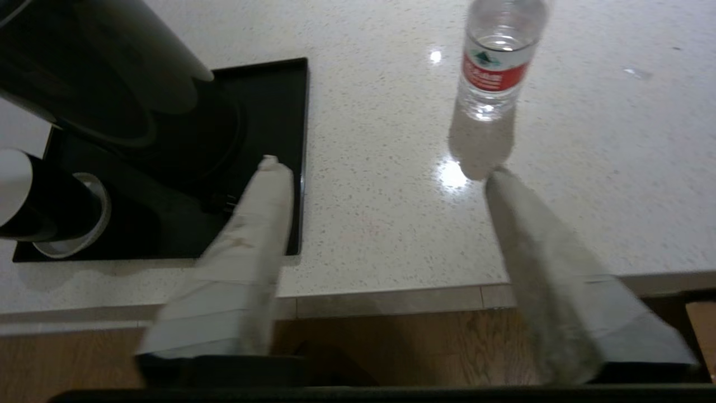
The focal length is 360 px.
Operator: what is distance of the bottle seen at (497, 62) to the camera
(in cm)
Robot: Close to 29.1 cm.
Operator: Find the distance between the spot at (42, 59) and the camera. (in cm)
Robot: I'd say 23.9 cm.
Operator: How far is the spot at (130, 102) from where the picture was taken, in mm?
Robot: Roughly 298 mm from the viewpoint.
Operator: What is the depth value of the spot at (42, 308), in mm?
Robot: I'd estimate 391 mm.
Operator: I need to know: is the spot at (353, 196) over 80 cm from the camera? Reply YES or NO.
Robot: NO.
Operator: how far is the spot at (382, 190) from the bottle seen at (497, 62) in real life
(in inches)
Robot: Close to 6.5 in.
